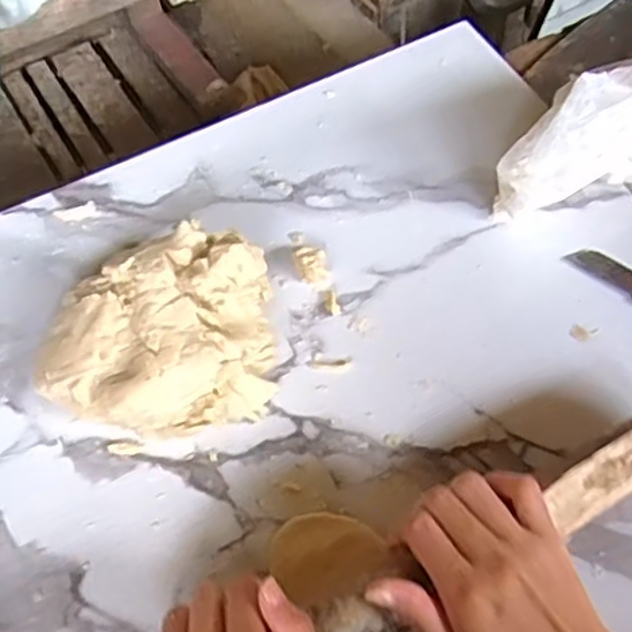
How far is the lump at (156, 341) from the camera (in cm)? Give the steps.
Edge pixels: (37, 359), (279, 358)
Actual span ≈ 14.0 cm
Span in the image = √((279 - 37)² + (359 - 358)²) = 242 px
Focal length ≈ 760 px
Depth = focal length × actual span / span in the image = 760 × 14.0 / 242 = 44.0 cm
